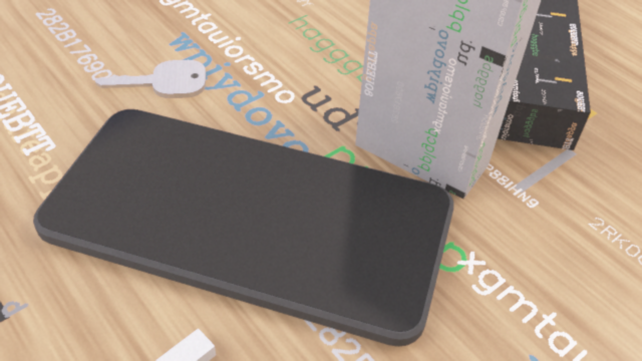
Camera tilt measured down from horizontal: 48°
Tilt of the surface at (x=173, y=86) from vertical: 90°
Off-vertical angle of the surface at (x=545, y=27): 90°
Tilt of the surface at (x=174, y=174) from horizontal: 0°
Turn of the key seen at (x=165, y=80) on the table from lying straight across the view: 6°
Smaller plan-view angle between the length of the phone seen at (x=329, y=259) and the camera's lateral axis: 18°
